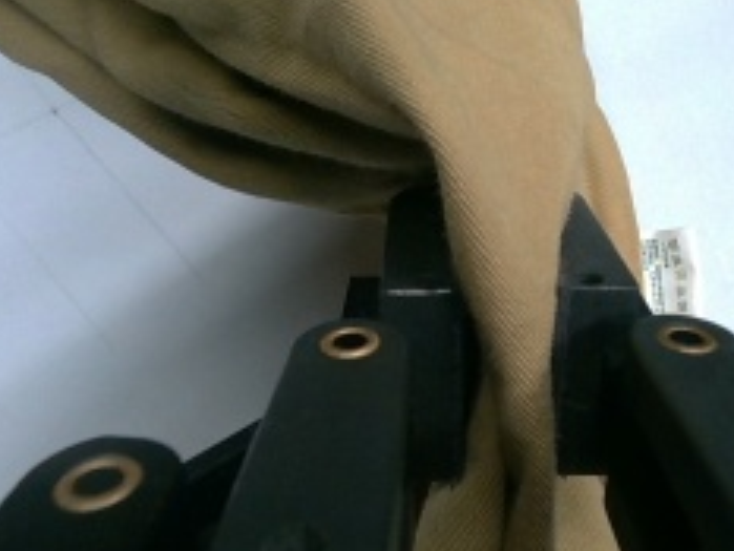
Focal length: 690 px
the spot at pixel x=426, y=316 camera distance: 9 cm
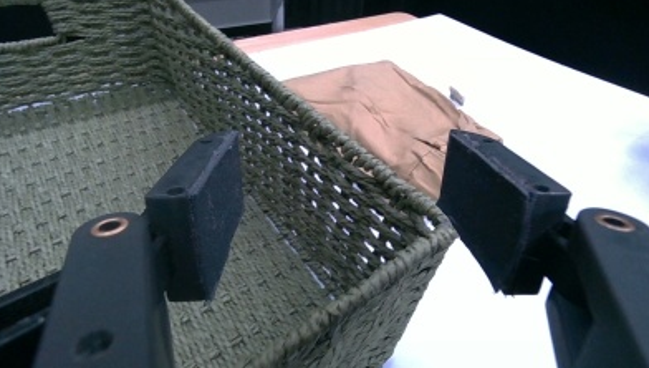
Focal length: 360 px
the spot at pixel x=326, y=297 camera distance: 23 cm
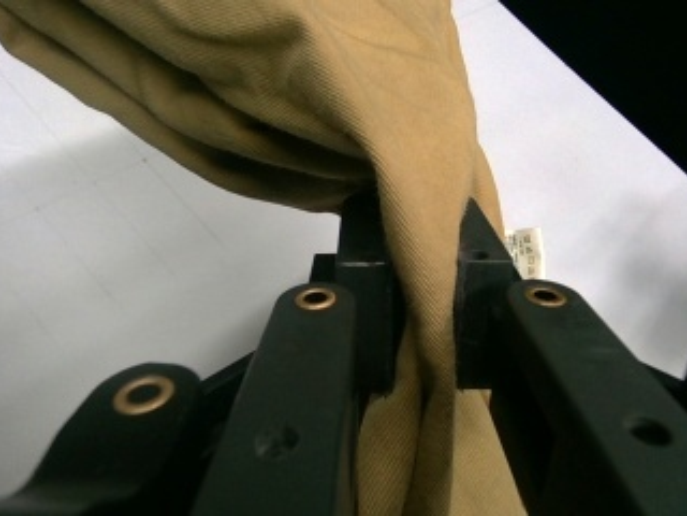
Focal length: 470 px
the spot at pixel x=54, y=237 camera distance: 24 cm
